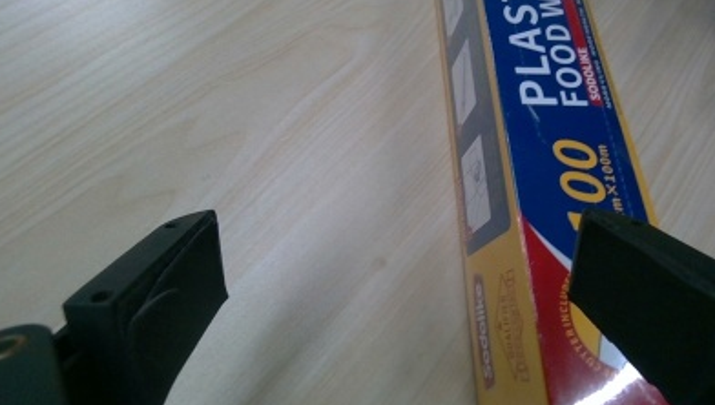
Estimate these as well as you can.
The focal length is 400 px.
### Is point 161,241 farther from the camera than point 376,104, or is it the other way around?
point 376,104

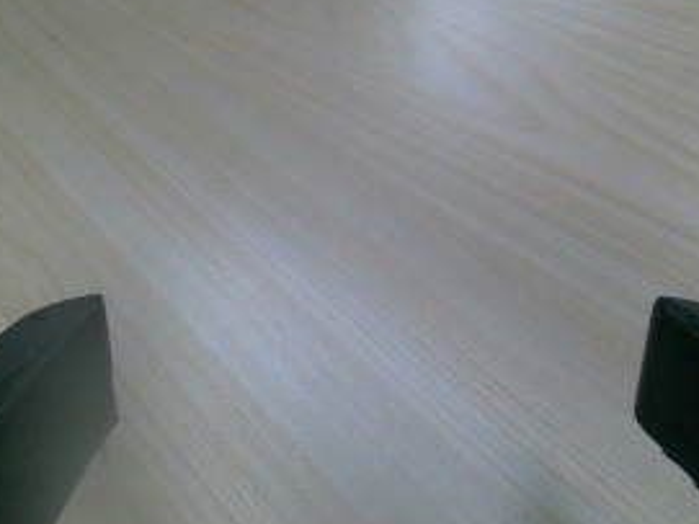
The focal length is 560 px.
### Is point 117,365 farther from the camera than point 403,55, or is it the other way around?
point 403,55

